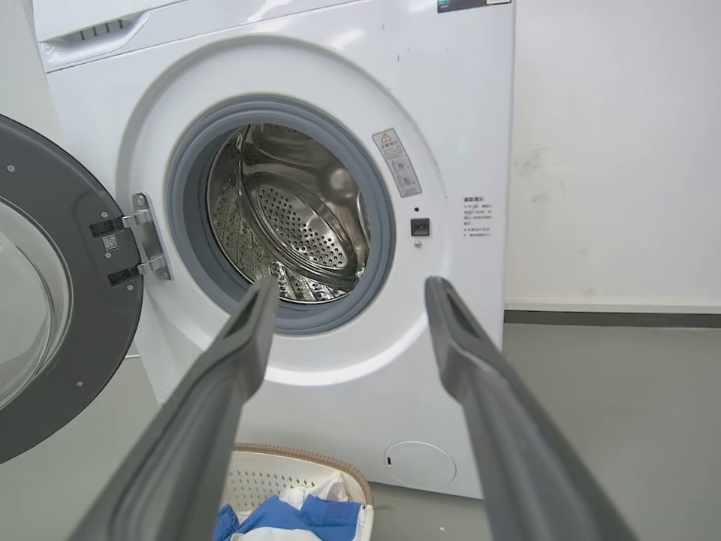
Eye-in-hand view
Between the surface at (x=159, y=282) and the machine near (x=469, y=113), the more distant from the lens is the surface at (x=159, y=282).
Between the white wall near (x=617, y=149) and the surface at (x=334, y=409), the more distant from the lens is the white wall near (x=617, y=149).
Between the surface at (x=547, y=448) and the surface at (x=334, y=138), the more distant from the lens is the surface at (x=334, y=138).
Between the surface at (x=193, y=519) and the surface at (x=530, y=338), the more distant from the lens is the surface at (x=530, y=338).
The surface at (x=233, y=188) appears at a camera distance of 86.7 centimetres.
